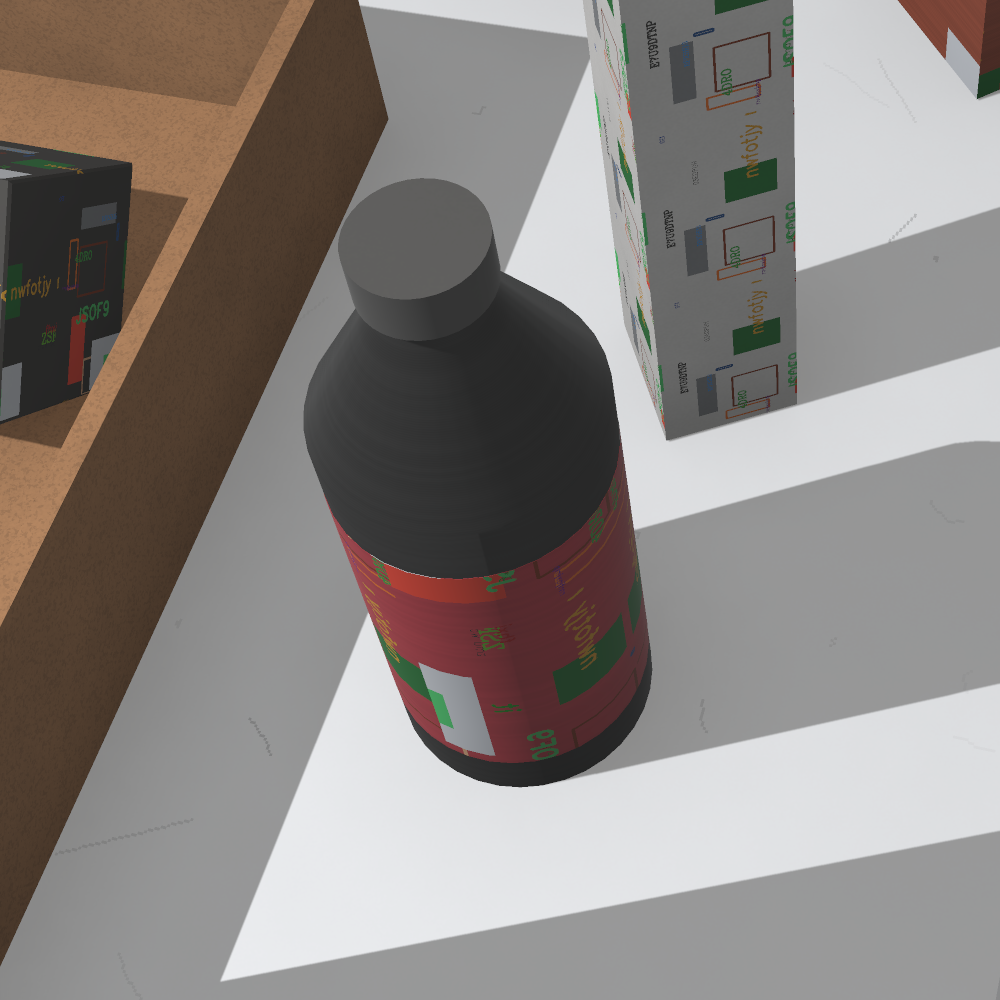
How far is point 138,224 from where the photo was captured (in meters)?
0.636

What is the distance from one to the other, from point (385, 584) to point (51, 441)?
18.9 centimetres

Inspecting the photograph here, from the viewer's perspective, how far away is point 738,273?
1.687 ft

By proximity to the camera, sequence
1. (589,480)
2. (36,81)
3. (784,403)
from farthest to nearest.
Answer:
(36,81) → (784,403) → (589,480)

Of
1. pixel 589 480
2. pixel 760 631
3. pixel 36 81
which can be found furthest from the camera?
pixel 36 81

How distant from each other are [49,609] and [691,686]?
166mm

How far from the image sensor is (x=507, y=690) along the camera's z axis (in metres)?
0.472

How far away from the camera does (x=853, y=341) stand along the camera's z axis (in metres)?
0.580

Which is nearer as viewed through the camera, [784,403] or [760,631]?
[760,631]

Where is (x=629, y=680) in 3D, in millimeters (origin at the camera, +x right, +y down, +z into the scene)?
(32, 45, 503)

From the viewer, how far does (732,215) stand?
495 mm

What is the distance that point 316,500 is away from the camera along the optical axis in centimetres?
57.4

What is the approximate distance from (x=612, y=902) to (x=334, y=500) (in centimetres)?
13.9

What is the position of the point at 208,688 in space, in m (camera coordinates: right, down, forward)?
(-0.079, 0.051, 0.546)

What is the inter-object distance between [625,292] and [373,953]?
0.196m

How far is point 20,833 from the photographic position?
1.662ft

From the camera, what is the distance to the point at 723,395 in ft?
1.828

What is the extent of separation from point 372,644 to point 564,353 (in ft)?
0.514

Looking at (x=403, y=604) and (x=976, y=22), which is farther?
(x=976, y=22)

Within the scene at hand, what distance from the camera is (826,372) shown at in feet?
1.887

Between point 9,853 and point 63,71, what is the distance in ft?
0.946

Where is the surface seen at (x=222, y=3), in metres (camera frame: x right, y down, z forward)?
(-0.085, -0.153, 0.617)
